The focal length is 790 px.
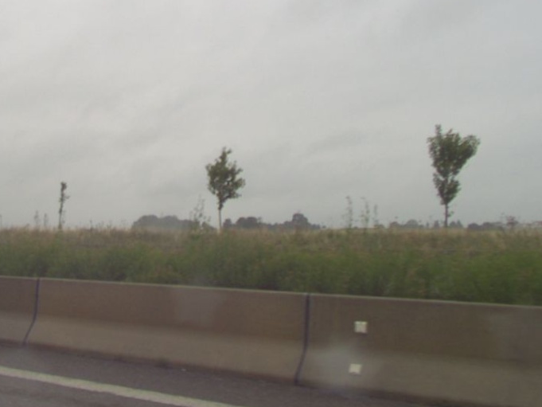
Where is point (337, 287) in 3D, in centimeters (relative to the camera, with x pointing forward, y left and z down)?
(794, -60, 78)

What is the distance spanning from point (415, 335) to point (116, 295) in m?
3.24

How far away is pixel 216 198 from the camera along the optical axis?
37.0 m

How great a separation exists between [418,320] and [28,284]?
4.64m

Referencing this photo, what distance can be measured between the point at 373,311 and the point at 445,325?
1.97 feet

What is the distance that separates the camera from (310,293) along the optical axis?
798cm

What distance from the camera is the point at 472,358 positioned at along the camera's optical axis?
6725mm

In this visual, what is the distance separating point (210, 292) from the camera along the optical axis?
8012 mm

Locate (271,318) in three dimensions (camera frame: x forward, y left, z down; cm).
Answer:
(763, 2, 105)

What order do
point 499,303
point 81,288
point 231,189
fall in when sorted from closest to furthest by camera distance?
point 499,303 < point 81,288 < point 231,189

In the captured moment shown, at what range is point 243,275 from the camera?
27.8 feet

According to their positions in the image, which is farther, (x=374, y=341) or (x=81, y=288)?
(x=81, y=288)

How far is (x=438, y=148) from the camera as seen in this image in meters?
32.4

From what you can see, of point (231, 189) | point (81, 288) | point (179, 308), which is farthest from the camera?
point (231, 189)

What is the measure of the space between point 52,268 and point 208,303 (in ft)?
10.1

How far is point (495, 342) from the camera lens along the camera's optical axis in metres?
6.73

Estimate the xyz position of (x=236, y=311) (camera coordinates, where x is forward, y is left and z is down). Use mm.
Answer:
(7796, 343, 1019)

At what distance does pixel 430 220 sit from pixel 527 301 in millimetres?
23311

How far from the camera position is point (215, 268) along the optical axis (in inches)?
345

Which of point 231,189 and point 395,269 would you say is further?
point 231,189

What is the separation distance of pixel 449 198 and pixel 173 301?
25302 mm

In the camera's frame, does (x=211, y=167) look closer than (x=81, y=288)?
No

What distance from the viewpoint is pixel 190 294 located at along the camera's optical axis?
8.11 metres
